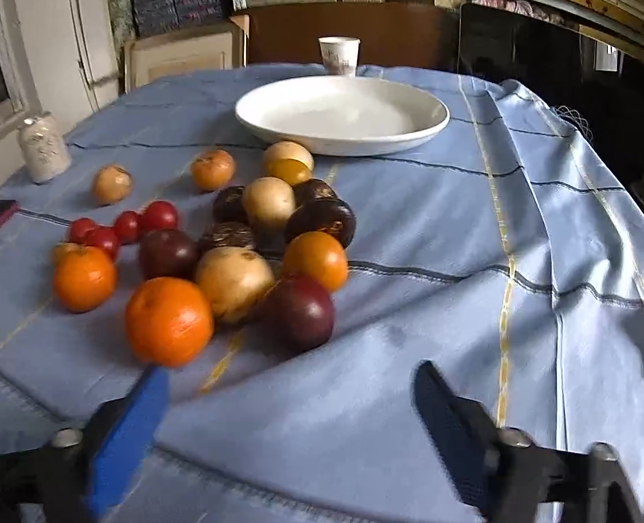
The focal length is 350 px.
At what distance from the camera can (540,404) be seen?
0.153 metres

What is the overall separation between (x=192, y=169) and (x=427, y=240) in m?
0.212

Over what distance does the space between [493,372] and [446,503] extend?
0.255 ft

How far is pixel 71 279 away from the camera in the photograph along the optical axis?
185 millimetres

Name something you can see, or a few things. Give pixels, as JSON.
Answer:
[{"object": "empty white plate", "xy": [428, 122]}]

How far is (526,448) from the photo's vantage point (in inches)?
2.52

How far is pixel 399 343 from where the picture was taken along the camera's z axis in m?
0.180

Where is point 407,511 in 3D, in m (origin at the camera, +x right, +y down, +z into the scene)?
(0.038, 0.104, 0.117)

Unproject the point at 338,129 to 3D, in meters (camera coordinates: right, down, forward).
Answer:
(0.021, -0.161, 0.411)

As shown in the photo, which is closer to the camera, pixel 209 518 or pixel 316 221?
pixel 209 518

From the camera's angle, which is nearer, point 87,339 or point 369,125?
point 87,339

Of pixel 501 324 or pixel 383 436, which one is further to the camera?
pixel 501 324

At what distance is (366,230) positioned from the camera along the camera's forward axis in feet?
0.876

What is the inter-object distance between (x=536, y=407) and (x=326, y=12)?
1498 millimetres

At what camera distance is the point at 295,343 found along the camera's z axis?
17.4 centimetres

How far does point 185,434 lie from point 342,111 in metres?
0.439

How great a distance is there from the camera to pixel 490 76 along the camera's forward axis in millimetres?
1102

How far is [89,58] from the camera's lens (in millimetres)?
1182
